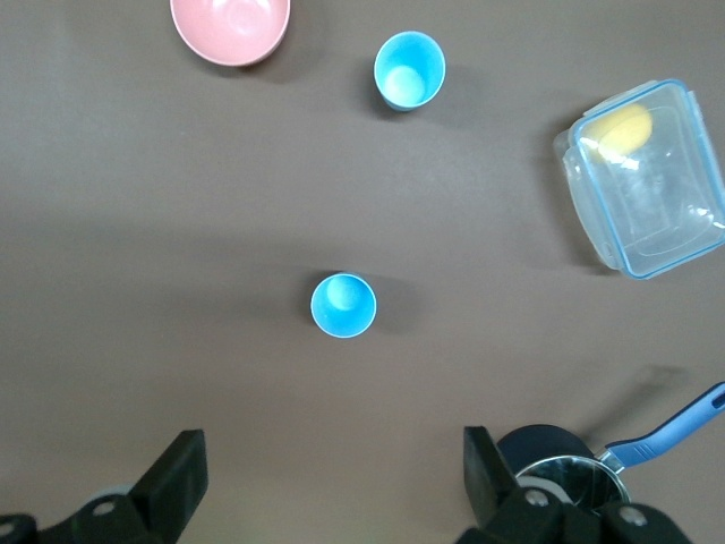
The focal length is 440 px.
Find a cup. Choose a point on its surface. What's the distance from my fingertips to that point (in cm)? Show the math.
Where the fingertips would meet: pixel (336, 433), depth ~ 16.4 cm
Cup: pixel (409, 70), depth ~ 53.8 cm
Ahead = object depth - fingertip depth = 53.8 - 16.4 = 37.4 cm
Right of the fingertips ~ 6.5 cm
Down from the fingertips ~ -31.0 cm
Straight-line distance = sqrt(ahead**2 + right**2 + down**2) = sqrt(37.4**2 + 6.5**2 + (-31.0)**2) = 49.0 cm
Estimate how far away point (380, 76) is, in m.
0.52
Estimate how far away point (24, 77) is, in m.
0.55
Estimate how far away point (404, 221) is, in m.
0.57
